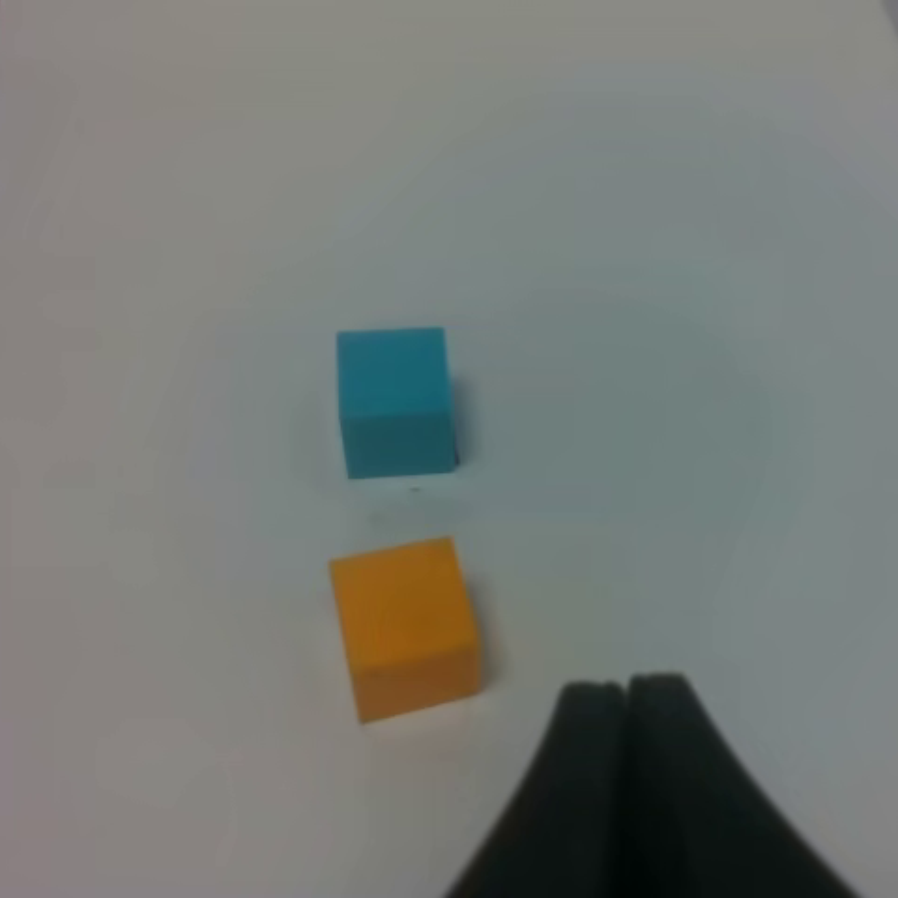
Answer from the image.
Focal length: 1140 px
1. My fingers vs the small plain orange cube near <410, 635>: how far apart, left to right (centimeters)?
With respect to the gripper tips, the lateral displacement of the small plain orange cube near <410, 635> is 4.8 centimeters left.
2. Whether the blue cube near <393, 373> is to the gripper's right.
Nope
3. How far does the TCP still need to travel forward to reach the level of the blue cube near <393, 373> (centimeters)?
The remaining forward travel before the fingers are even with the blue cube near <393, 373> is 30.2 centimeters.
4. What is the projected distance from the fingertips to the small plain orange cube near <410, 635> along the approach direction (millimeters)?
Ignoring sideways offset, the small plain orange cube near <410, 635> is ahead of the fingertips along the gripper's pointing direction by 206 millimeters.
